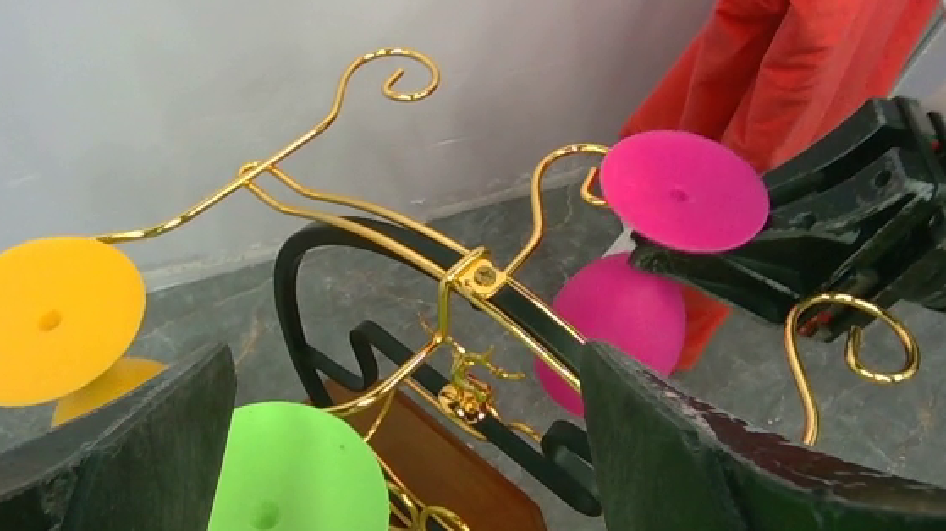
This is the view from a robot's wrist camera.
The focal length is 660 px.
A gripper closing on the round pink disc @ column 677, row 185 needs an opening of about 2.9 inches.
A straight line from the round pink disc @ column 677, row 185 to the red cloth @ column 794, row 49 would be 3.6 inches long.
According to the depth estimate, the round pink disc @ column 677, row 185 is 11.8 inches from the camera.
